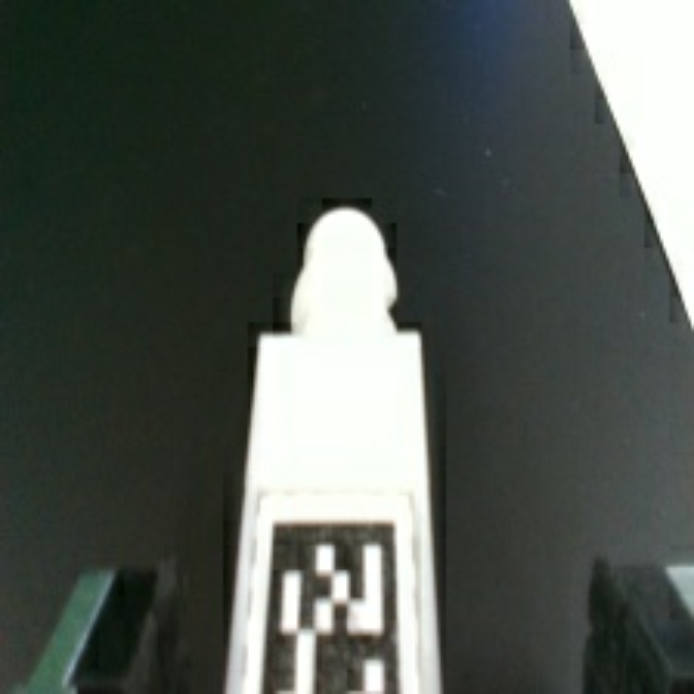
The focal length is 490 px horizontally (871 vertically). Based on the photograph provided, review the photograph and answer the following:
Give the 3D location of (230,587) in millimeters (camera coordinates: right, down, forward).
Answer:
(-26, 30, 107)

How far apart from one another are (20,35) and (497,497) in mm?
207

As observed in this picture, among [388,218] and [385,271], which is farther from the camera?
[388,218]

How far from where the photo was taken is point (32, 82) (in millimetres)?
183

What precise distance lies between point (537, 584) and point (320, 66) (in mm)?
124

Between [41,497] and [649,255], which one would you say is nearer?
[41,497]

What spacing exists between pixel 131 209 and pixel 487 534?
0.391 ft

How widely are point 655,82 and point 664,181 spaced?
1.19 inches

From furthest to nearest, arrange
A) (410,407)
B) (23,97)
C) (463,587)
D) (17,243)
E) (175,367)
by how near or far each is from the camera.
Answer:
1. (23,97)
2. (17,243)
3. (175,367)
4. (463,587)
5. (410,407)

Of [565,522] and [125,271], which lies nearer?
[565,522]

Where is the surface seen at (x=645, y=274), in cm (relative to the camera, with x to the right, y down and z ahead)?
(8.1, -1.0, 13.6)

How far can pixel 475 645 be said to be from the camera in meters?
0.10

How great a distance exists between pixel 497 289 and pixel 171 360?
8.9cm

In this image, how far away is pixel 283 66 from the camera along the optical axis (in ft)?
0.59

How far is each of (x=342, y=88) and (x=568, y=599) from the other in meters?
0.12

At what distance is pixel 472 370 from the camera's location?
0.13 meters

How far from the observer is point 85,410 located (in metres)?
0.13

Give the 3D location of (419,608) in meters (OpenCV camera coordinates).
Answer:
(0.010, 0.022, 0.072)

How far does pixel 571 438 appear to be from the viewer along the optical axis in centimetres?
11.8

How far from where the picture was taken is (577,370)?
0.12m

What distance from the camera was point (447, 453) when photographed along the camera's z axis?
117 millimetres

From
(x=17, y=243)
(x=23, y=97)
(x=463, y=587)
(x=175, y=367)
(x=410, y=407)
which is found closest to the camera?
(x=410, y=407)

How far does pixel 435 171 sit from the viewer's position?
15.5cm
